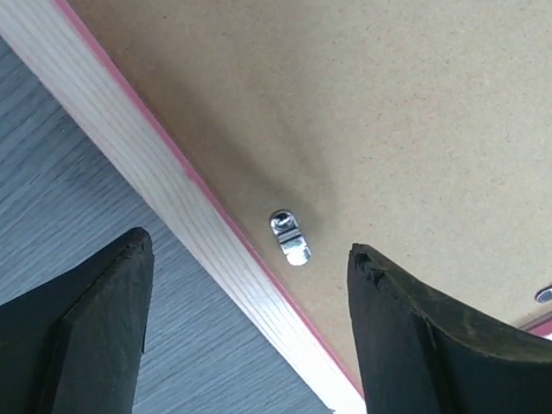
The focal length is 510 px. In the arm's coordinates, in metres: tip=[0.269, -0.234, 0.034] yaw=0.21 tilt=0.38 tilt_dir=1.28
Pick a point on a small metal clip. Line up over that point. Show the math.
Small metal clip: at (284, 225)
Where the gripper would land: (243, 223)
Offset right in the image ~ 0.015 m
Offset up in the image ~ -0.006 m
Image right, in the arm's axes = (cos(yaw), sin(yaw)) = (cos(0.21), sin(0.21)) = (0.978, 0.208)
Image up, in the arm's axes = (-sin(yaw), cos(yaw)) = (-0.208, 0.978)
Move = offset right * image right + offset up * image up = 0.015 * (0.978, 0.208) + (-0.006) * (-0.208, 0.978) = (0.016, -0.003) m
New position = tip + move = (0.269, -0.234) + (0.016, -0.003) = (0.285, -0.237) m
Distance to move = sqrt(0.016**2 + (-0.003)**2) = 0.016 m
Lined up to begin with (within 0.02 m)? 0.016 < 0.02, so yes
